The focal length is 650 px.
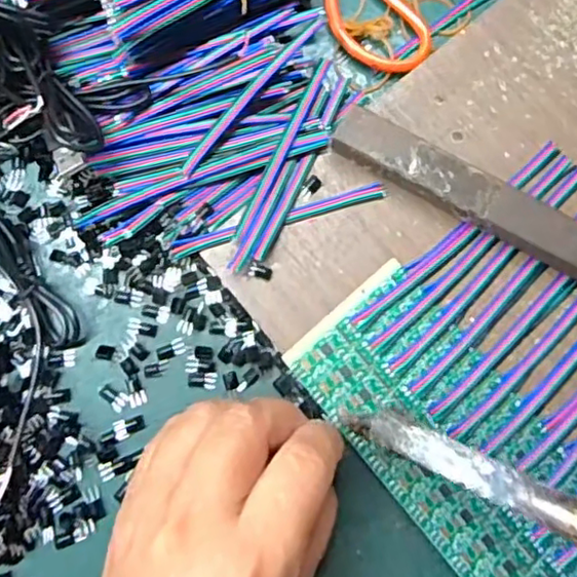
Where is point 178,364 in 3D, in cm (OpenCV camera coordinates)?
(-4.7, 3.0, 29.3)

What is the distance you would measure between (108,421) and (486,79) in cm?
23.1

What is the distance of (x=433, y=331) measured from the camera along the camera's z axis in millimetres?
286

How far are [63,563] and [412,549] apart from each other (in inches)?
5.46

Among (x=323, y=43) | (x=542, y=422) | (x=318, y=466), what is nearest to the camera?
(x=318, y=466)

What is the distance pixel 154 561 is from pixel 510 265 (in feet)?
0.593

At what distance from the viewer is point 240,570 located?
0.709 ft

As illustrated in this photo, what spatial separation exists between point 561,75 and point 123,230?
221mm

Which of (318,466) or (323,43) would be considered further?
(323,43)

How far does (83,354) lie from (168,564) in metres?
0.105

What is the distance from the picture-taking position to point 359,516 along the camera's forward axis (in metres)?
0.288

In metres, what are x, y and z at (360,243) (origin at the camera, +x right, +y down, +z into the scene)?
(0.033, -0.021, 0.291)

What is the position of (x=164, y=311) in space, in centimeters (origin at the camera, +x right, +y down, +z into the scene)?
(-5.4, 0.8, 29.5)

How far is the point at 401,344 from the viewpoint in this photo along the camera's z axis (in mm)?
286

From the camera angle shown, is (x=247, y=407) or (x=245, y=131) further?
(x=245, y=131)

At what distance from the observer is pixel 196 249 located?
0.293 m

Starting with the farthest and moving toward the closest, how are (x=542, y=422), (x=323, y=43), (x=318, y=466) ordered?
(x=323, y=43)
(x=542, y=422)
(x=318, y=466)

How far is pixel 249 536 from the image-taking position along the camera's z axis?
22.1 cm

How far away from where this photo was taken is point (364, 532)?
28.8cm

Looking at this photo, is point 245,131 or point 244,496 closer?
point 244,496

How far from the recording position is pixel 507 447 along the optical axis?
0.281 metres

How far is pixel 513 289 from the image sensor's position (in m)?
0.287

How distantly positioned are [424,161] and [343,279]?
63 millimetres
